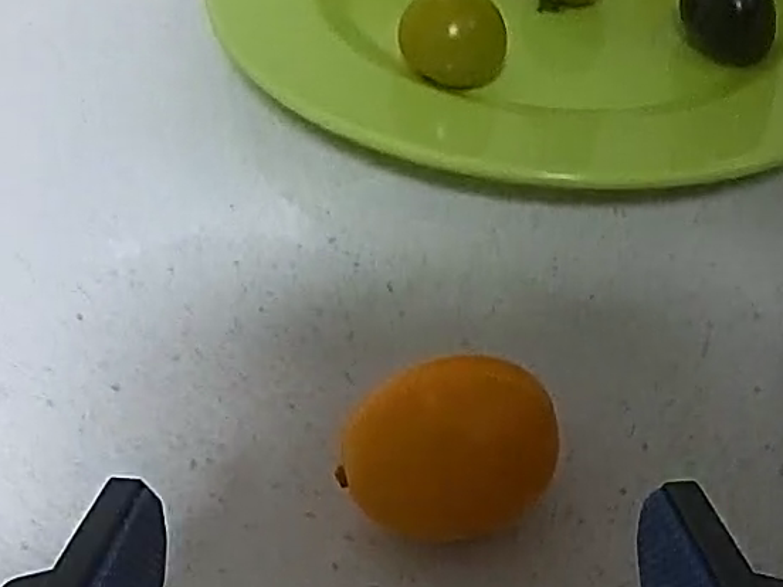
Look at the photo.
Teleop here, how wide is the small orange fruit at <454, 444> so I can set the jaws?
~0.037 metres
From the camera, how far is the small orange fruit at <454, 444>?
~0.139 metres
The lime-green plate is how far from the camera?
~0.230 metres
